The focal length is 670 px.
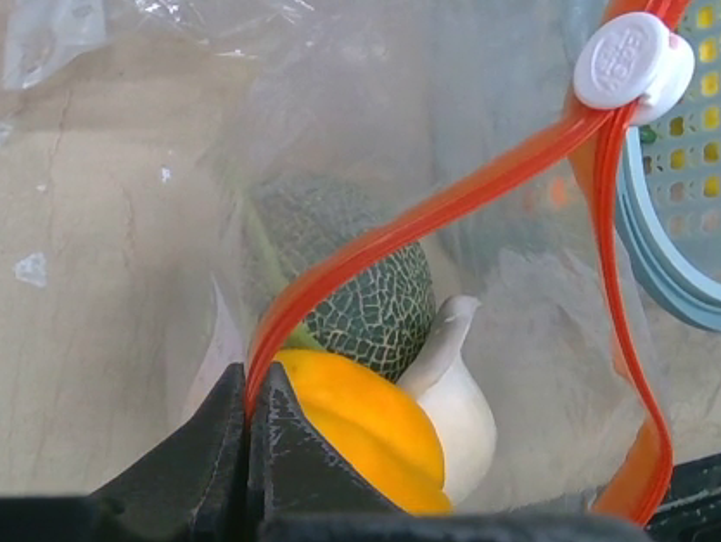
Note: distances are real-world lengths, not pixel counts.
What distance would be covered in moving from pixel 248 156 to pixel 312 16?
9.7 centimetres

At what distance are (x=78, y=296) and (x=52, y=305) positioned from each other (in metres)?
0.013

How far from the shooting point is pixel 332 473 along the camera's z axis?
8.5 centimetres

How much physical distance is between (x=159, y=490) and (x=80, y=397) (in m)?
0.282

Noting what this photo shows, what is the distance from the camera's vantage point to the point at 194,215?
1.186 ft

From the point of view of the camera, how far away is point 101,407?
334 millimetres

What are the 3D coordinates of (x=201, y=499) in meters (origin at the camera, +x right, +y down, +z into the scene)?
(-0.018, 0.026, 0.075)

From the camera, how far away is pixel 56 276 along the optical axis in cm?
32.7

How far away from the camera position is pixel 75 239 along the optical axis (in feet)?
1.088

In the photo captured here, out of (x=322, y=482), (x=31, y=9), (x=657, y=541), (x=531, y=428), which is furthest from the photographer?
(x=657, y=541)

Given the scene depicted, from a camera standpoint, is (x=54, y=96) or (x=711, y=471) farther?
(x=711, y=471)

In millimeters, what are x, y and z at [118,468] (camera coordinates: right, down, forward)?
(-125, 102, 337)

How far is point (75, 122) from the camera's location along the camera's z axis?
13.16 inches

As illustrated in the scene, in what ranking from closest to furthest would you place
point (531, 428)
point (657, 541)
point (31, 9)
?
point (31, 9) < point (531, 428) < point (657, 541)

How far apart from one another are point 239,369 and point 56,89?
0.262 meters

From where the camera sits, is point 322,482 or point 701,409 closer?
point 322,482

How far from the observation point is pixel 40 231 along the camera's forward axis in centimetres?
32.4

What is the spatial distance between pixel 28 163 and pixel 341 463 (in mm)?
296

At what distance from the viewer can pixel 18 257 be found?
319mm

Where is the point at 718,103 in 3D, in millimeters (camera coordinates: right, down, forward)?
(222, -105, 440)

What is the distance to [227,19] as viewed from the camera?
14.79 inches

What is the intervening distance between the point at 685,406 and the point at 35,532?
0.569 meters

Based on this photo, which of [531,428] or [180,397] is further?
[531,428]
